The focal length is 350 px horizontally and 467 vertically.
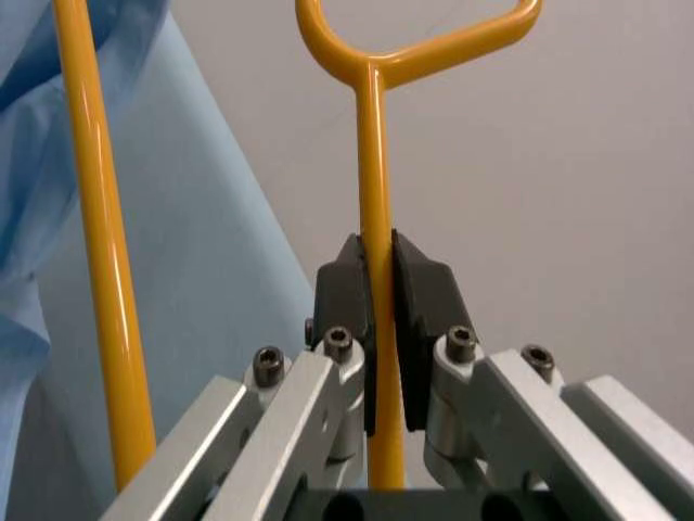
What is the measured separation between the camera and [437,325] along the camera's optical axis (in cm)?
9.5

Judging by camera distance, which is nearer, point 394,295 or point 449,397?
point 449,397

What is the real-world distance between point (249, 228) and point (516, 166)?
0.491m

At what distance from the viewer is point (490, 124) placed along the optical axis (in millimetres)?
663

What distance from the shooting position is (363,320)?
0.097 meters

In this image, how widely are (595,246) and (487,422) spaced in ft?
2.300

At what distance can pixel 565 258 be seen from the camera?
24.94 inches

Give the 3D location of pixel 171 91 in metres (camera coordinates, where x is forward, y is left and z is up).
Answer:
(0.613, 0.302, 0.225)

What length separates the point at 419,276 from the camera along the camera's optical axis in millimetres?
111

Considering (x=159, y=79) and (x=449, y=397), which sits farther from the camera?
(x=159, y=79)

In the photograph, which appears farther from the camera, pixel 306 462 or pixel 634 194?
pixel 634 194

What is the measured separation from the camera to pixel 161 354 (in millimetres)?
530

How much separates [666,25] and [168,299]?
928 mm

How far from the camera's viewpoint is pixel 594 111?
0.639m

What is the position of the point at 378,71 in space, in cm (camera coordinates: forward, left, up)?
(13.8, -1.4, 5.6)

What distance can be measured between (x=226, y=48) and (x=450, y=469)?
2.530 ft

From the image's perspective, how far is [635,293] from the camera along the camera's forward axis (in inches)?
24.41

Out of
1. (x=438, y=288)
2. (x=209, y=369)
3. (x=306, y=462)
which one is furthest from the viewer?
(x=209, y=369)

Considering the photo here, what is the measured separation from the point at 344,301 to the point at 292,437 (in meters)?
0.044

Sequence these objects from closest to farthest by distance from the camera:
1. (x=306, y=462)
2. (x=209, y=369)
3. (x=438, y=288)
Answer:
(x=306, y=462) < (x=438, y=288) < (x=209, y=369)

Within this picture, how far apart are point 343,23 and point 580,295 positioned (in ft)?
1.949

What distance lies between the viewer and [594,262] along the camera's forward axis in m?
0.630

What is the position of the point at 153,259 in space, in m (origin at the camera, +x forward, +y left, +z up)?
(0.556, 0.303, 0.003)
